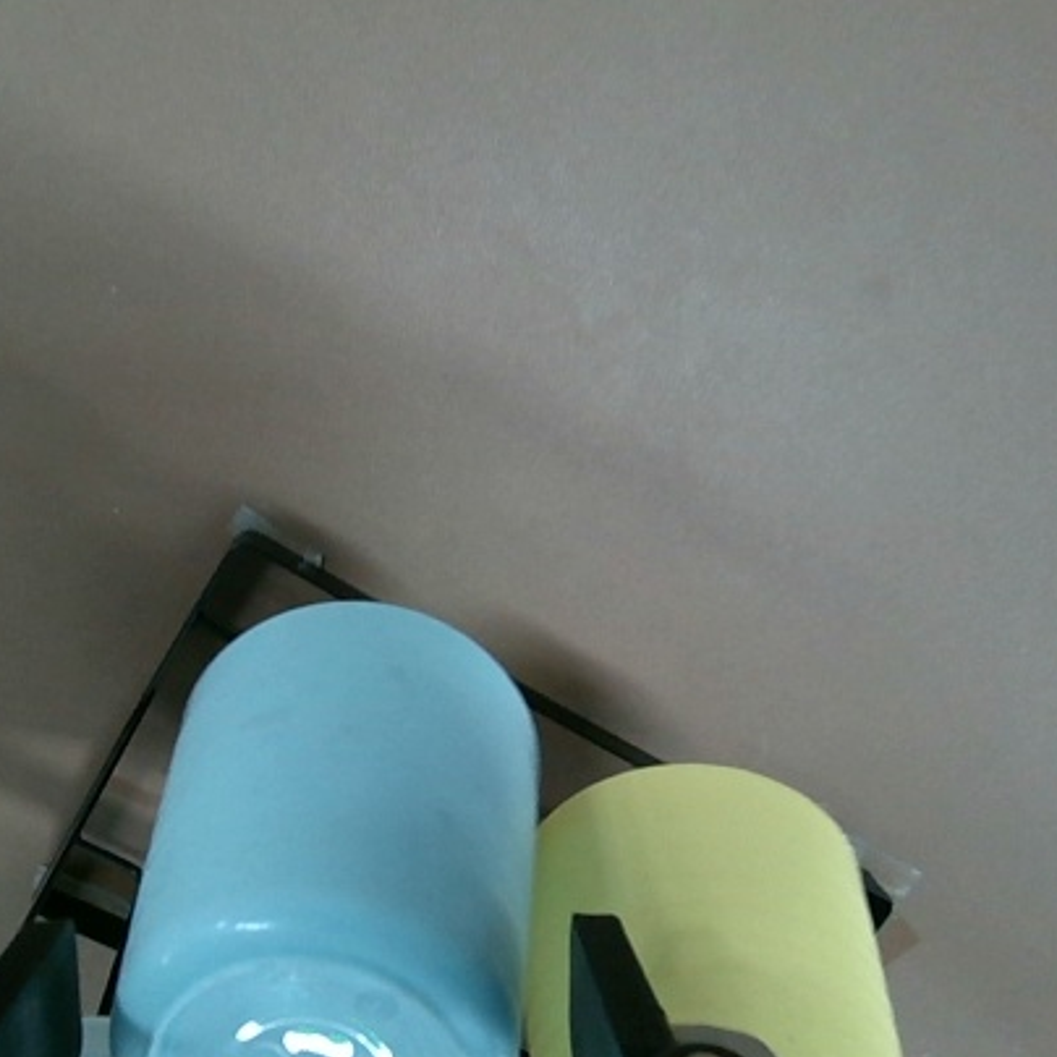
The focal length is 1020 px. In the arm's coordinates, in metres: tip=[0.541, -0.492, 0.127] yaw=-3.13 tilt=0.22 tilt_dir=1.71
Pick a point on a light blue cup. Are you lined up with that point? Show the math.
Light blue cup: pixel (320, 995)
Spot straight below the gripper: (326, 951)
Error right in the image ≈ 0.000 m
Error up in the image ≈ 0.009 m, after correcting for the viewing angle (in raw pixels, the point is below the landing spot)
Image right, in the arm's axes = (cos(yaw), sin(yaw)) = (cos(-3.13), sin(-3.13)) = (-1.000, -0.012)
Image up, in the arm's axes = (-sin(yaw), cos(yaw)) = (0.012, -1.000)
Move = error right * image right + error up * image up = 0.000 * (-1.000, -0.012) + 0.009 * (0.012, -1.000) = (0.000, -0.009) m
Goal = tip + move = (0.541, -0.492) + (0.000, -0.009) = (0.541, -0.501) m
Distance to move = sqrt(0.000^2 + (-0.009)^2) = 0.009 m
Lined up (within 0.02 m)? 0.009 < 0.02, so yes
